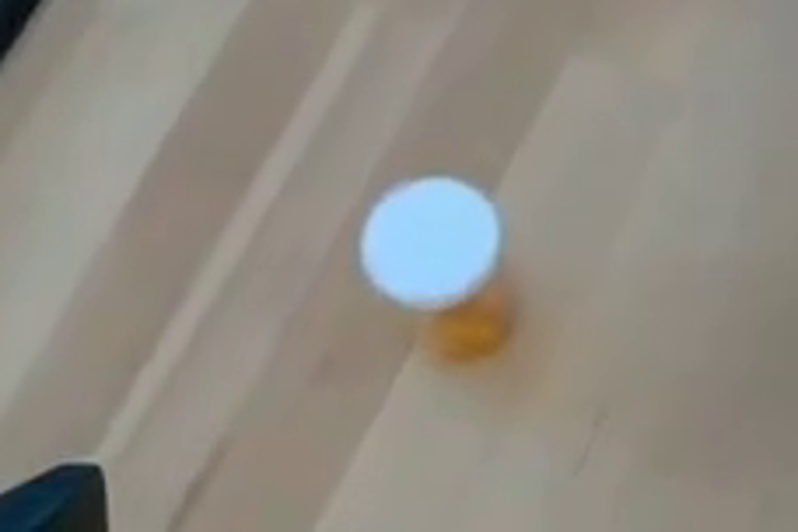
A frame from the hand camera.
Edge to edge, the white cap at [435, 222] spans 0.044 m.
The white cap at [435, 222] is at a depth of 0.367 m.
